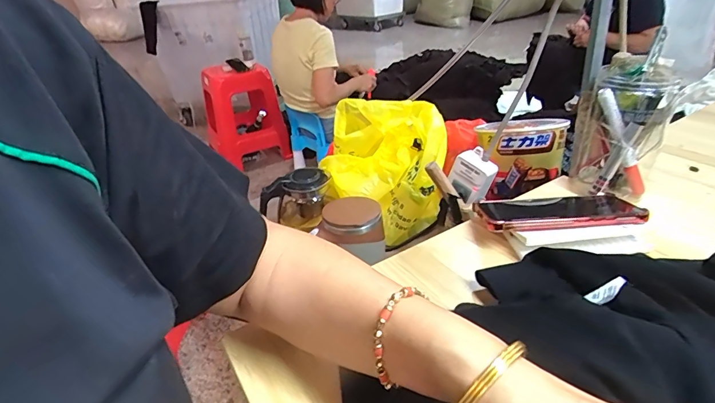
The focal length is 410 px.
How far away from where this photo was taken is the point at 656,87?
1.425 feet

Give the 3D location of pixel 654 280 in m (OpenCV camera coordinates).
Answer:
(0.227, 0.060, 0.316)

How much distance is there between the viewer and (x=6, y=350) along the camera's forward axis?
0.424ft

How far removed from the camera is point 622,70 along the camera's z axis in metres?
0.460

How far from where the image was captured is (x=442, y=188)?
59.5cm

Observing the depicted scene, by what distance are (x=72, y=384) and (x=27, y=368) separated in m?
0.015

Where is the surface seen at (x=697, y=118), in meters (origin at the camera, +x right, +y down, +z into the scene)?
(0.575, -0.141, 0.697)

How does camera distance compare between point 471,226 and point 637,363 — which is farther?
point 471,226

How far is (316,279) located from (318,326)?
0.031 meters

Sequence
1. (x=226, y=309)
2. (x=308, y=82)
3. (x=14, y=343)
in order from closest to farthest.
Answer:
(x=14, y=343) < (x=226, y=309) < (x=308, y=82)

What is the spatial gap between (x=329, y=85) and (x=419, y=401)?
147.4 centimetres

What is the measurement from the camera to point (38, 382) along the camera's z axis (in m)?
0.134

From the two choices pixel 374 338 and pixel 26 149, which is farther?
pixel 374 338

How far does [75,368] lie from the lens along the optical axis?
14.1 cm

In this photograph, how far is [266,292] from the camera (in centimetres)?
30.0

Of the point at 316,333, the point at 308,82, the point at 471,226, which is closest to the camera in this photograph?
the point at 316,333

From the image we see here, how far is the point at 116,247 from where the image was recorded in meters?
0.184

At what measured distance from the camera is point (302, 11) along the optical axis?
1.612 m

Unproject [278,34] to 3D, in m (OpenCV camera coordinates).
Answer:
(-0.321, -0.681, 1.686)

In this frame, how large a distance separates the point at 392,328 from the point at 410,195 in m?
0.442

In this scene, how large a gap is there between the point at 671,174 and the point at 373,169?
0.430m

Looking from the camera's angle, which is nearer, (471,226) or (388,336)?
(388,336)

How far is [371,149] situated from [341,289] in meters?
0.514
